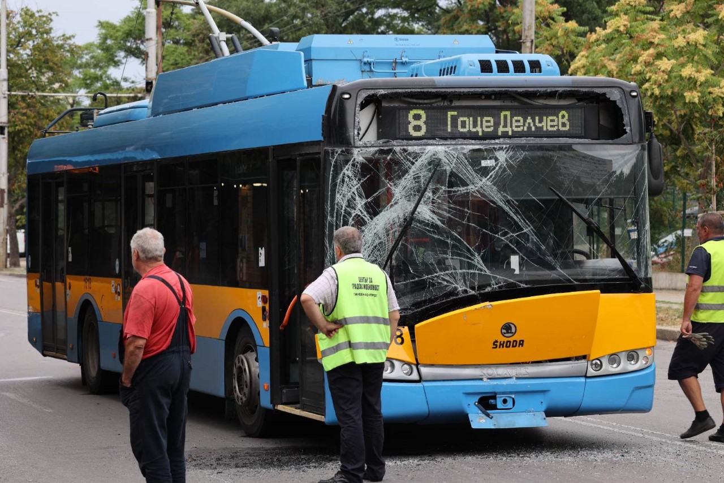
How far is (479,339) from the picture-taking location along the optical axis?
8.81m

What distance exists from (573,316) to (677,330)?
1080 cm

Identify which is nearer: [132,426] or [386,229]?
[132,426]

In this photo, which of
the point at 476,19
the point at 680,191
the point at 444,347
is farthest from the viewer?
the point at 476,19

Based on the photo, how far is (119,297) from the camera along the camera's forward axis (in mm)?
13484

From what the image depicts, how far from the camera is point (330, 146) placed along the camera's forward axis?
29.2 feet

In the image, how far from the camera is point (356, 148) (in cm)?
884

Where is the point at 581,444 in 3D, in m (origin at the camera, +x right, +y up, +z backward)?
(1.74, -1.61, -9.71)

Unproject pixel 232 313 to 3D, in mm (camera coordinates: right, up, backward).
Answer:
(-1127, -621, -10625)

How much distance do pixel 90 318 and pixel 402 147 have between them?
6.80 meters

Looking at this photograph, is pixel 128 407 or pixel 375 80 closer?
pixel 128 407

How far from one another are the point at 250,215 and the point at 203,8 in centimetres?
1294

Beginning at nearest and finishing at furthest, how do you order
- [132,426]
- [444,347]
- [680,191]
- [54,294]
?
[132,426], [444,347], [54,294], [680,191]

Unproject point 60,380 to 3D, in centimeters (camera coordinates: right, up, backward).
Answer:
(-385, -178, -1565)

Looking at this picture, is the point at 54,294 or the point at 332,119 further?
the point at 54,294

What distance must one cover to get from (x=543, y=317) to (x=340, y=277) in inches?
76.5

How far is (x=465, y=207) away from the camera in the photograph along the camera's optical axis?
889cm

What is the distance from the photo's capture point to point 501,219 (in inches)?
352

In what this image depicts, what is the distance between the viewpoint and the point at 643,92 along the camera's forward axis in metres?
22.5

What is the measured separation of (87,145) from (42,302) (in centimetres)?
259

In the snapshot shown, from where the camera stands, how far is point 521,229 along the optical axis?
893 centimetres

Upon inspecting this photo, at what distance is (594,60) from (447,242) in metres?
16.6

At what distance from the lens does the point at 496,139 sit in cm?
905
